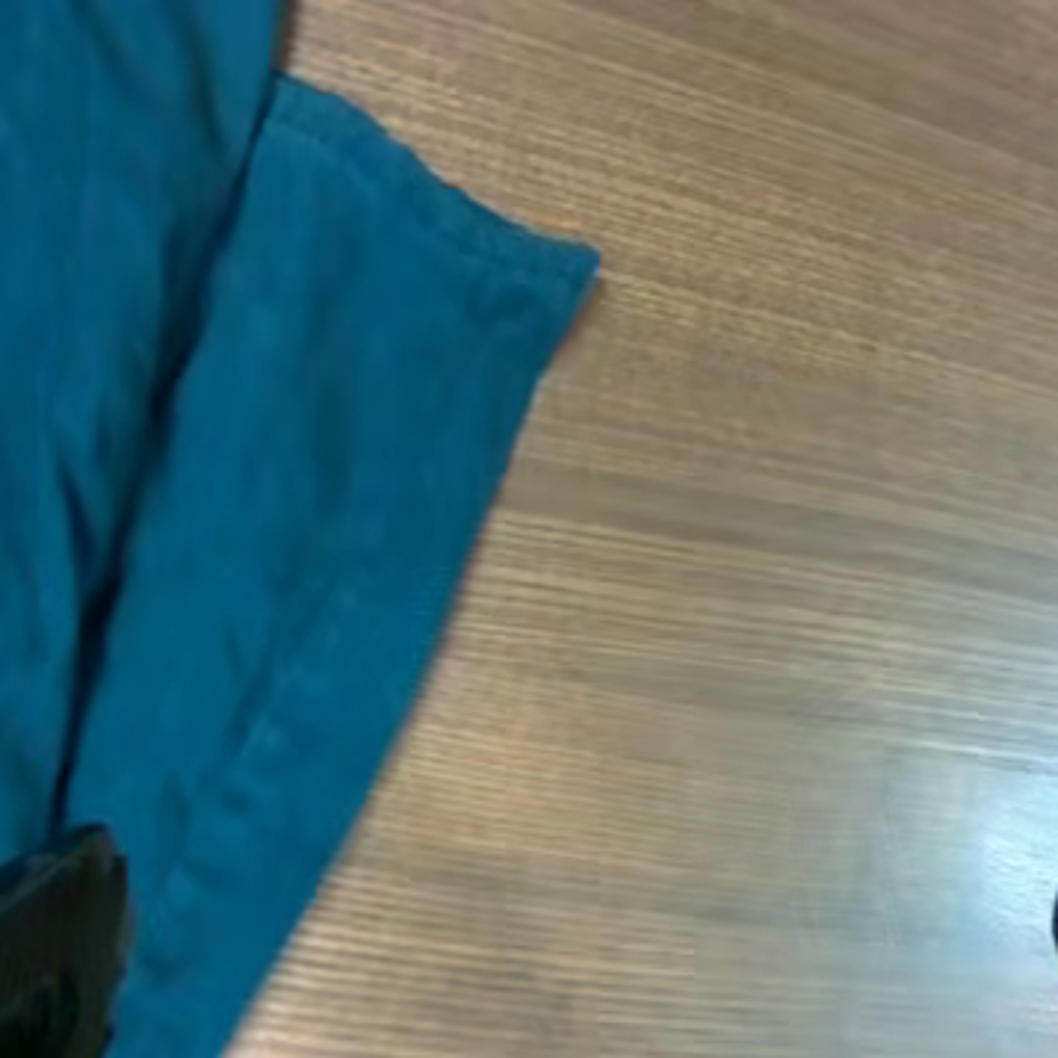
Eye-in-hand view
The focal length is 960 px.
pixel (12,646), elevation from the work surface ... 0.02m
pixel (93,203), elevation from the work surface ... 0.02m
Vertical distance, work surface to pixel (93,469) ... 0.02m
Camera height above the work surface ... 0.23m
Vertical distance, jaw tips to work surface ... 0.13m
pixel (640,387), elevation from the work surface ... 0.00m
